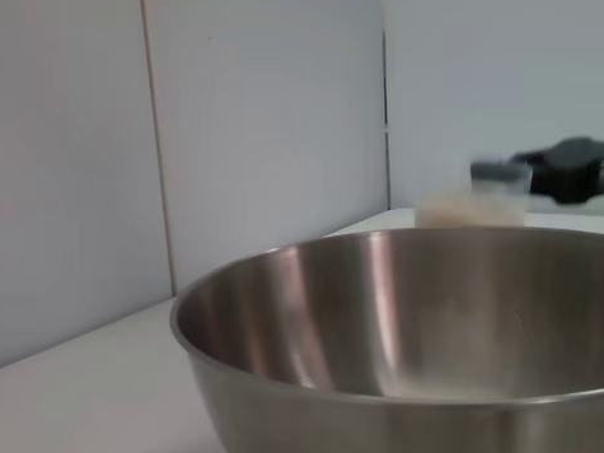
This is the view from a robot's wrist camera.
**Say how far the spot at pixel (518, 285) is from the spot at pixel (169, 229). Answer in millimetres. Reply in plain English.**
The spot at pixel (518, 285) and the spot at pixel (169, 229) are 328 millimetres apart.

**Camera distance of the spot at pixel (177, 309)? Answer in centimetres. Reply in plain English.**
The depth of the spot at pixel (177, 309) is 31.0 centimetres.

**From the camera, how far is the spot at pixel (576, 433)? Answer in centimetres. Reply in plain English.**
Seen from the camera, the spot at pixel (576, 433) lies at a depth of 21.5 centimetres.

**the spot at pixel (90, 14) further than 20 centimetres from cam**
yes

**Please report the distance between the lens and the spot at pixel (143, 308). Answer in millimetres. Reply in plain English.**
The distance from the camera to the spot at pixel (143, 308) is 611 millimetres.

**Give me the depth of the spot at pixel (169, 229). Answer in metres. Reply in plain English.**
Seen from the camera, the spot at pixel (169, 229) lies at a depth of 0.631 metres.

